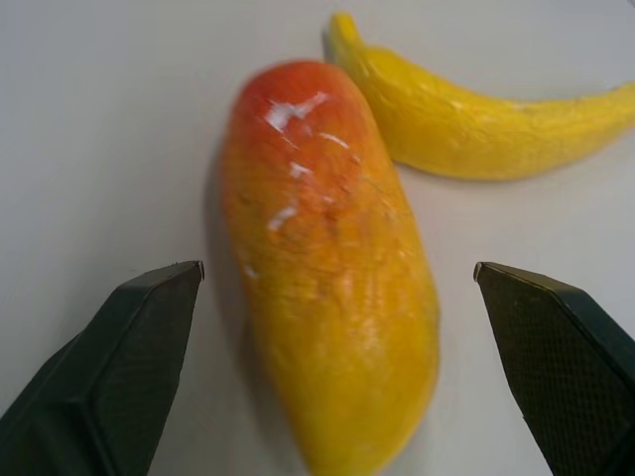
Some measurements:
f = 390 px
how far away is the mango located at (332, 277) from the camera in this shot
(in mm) Depth: 88 millimetres.
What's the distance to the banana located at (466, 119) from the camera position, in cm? 14.2 centimetres from the camera.
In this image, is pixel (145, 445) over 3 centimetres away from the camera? Yep.
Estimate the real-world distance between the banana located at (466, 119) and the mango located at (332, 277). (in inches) 3.6 inches or so.
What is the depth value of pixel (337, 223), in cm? 9.2 centimetres.
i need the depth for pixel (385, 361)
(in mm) It's 87 millimetres away.
